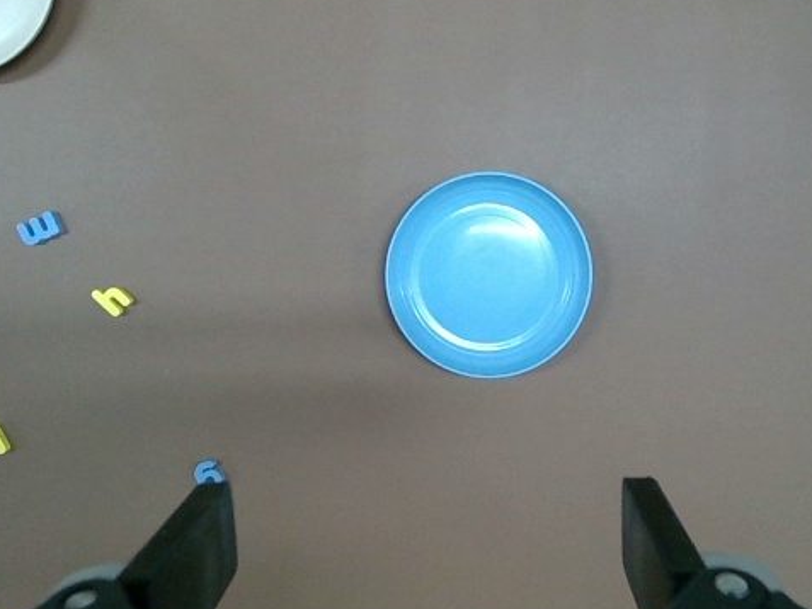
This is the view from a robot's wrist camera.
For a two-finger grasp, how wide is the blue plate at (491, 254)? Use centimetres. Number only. 19.5
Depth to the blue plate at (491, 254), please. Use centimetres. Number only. 64.5
